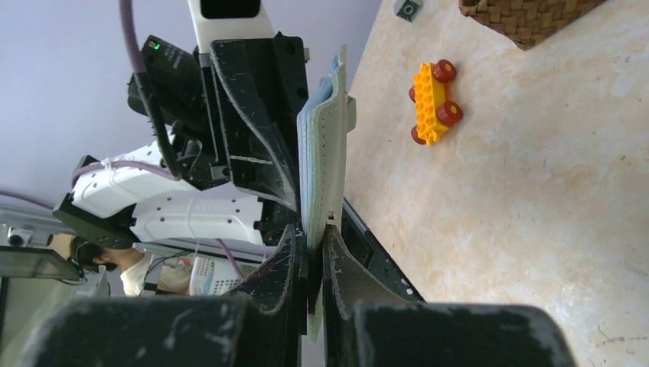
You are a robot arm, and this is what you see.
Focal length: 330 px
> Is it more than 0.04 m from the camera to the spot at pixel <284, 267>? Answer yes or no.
Yes.
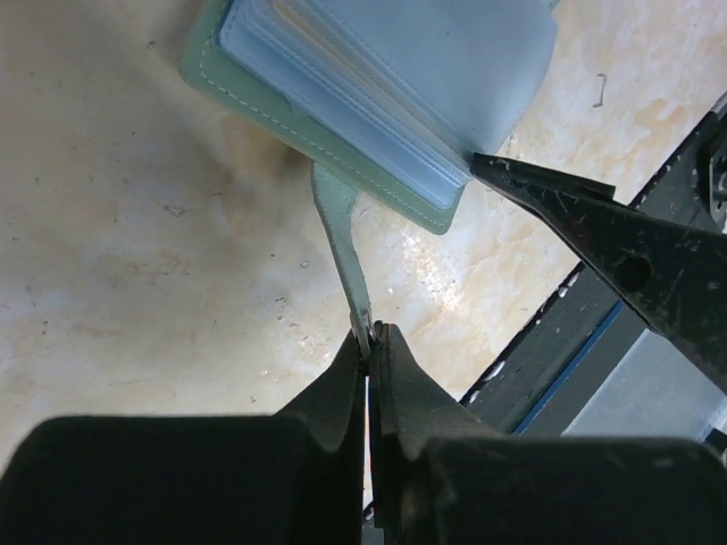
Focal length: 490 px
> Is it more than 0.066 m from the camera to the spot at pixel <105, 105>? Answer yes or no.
Yes.
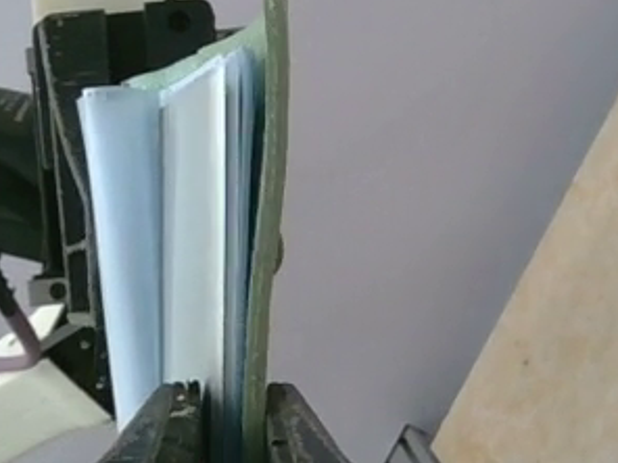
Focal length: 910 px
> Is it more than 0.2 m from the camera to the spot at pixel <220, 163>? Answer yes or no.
No.
